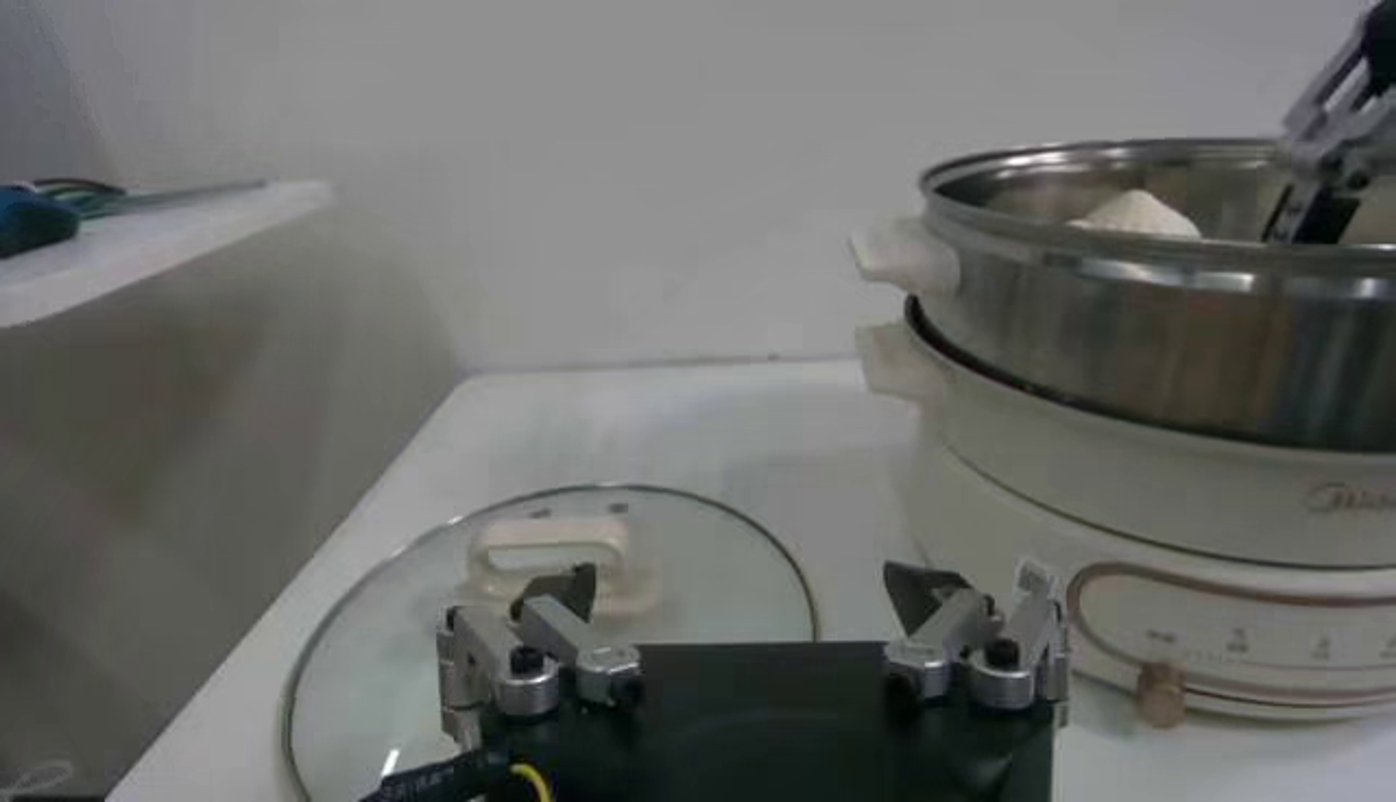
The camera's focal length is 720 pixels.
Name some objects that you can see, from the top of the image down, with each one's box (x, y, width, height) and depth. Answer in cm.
- stainless steel steamer pot: [855, 139, 541, 314], 24.7 cm
- white electric cooker: [857, 301, 539, 425], 28.9 cm
- glass pot lid: [281, 486, 537, 314], 36.4 cm

